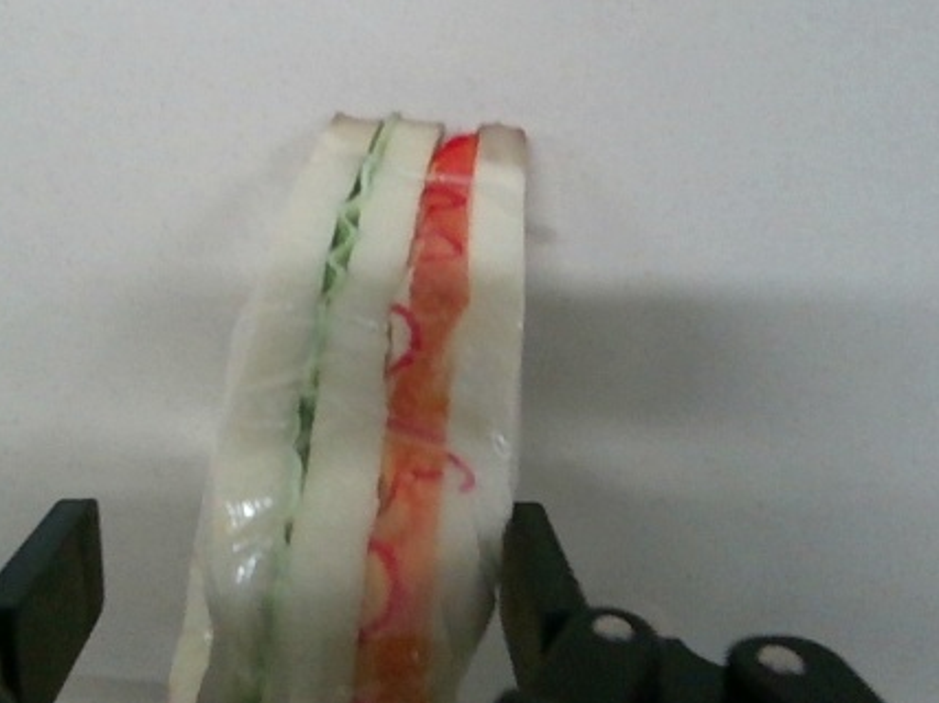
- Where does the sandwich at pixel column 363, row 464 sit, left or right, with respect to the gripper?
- right
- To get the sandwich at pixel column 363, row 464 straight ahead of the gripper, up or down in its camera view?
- up
